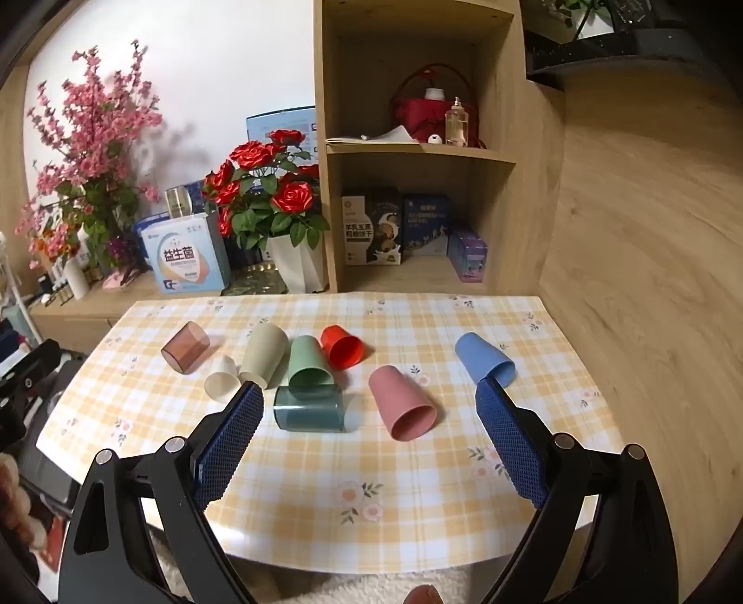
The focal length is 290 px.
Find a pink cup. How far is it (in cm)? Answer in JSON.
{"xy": [406, 410], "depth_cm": 35.1}
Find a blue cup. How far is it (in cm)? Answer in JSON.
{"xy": [478, 355], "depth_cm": 45.0}
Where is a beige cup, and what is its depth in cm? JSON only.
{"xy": [267, 344], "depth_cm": 48.0}
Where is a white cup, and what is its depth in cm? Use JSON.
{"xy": [223, 382], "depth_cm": 43.4}
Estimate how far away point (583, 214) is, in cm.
45.9
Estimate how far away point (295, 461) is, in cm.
35.7
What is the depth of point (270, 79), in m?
0.695
